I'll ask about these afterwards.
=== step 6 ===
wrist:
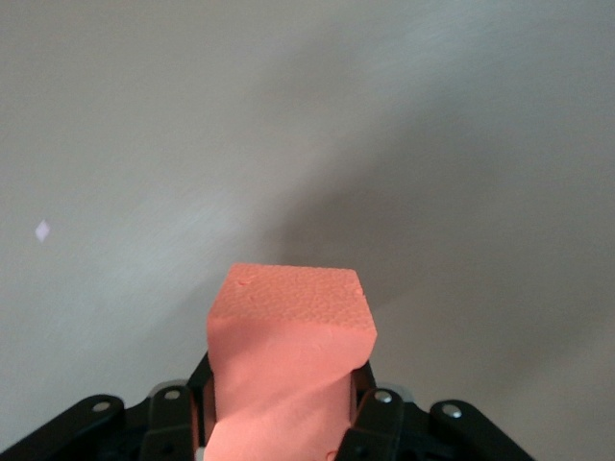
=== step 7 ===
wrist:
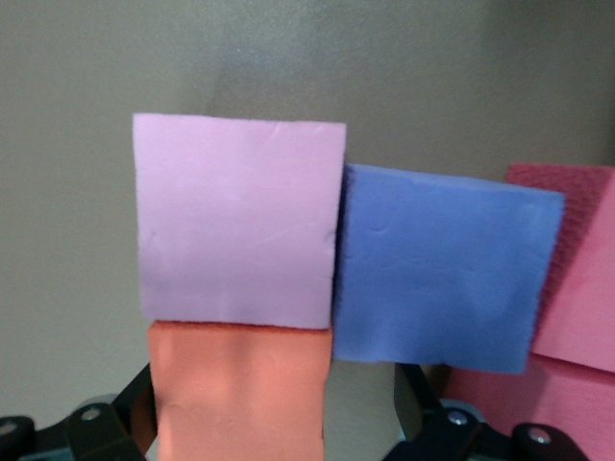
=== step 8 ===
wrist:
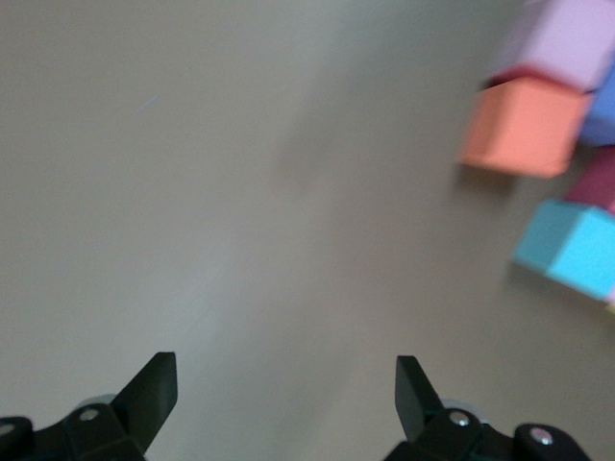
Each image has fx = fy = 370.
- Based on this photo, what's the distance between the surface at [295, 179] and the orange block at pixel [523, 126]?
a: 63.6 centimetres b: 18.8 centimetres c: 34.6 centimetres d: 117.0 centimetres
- b: 18.8 centimetres
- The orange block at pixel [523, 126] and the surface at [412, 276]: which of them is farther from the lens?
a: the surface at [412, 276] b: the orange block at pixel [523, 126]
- a: the surface at [412, 276]
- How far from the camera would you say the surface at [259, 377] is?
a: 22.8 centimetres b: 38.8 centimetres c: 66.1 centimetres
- b: 38.8 centimetres
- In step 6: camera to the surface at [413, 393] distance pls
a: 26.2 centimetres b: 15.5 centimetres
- a: 26.2 centimetres
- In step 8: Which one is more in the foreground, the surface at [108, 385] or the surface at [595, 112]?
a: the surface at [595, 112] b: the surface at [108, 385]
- a: the surface at [595, 112]
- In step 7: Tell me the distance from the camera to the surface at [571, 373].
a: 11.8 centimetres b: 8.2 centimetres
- a: 11.8 centimetres
